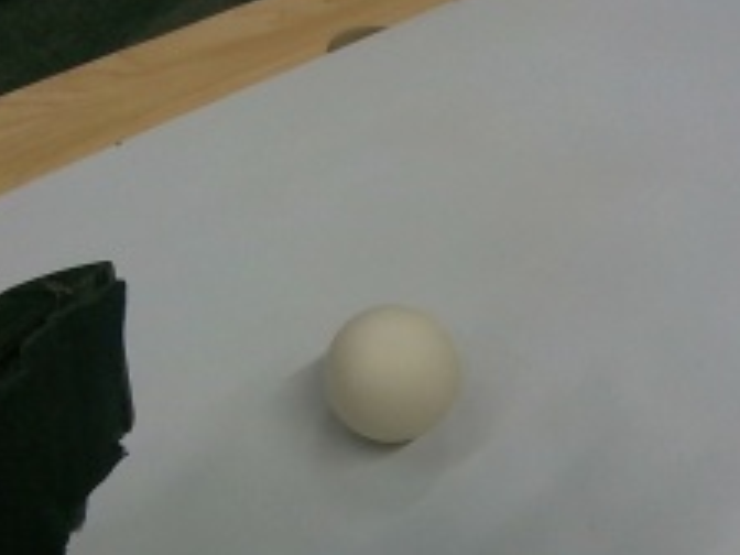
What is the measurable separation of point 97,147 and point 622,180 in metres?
0.239

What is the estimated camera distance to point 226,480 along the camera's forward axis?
0.695ft

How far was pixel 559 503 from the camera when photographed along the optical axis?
206 mm

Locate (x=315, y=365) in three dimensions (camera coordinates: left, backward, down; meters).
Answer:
(0.017, -0.238, 0.029)

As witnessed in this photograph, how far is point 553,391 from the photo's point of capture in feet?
0.754

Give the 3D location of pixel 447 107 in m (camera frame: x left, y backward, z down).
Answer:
(-0.036, -0.327, -0.078)

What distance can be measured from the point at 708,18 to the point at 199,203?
29.2 centimetres

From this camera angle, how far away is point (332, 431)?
0.729ft

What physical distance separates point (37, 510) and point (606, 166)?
0.896ft

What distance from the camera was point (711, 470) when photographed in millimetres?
211

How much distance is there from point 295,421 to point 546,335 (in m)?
0.090

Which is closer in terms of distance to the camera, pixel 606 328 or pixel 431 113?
pixel 606 328

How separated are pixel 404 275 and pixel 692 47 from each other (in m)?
0.218

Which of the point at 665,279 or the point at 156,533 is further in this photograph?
the point at 665,279

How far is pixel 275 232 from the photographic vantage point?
0.905ft

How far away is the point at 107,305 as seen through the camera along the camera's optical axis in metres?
0.084

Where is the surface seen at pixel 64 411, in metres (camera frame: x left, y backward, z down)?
(0.032, -0.077, 0.014)

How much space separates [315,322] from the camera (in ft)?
0.816

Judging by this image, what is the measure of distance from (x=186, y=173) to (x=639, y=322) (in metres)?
0.187

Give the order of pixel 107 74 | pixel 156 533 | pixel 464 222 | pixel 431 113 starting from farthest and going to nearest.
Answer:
pixel 107 74 > pixel 431 113 > pixel 464 222 > pixel 156 533

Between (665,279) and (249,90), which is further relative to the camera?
(249,90)

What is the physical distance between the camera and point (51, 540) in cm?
7.5

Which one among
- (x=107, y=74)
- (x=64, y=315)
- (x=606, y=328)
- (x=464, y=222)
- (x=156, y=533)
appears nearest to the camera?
(x=64, y=315)
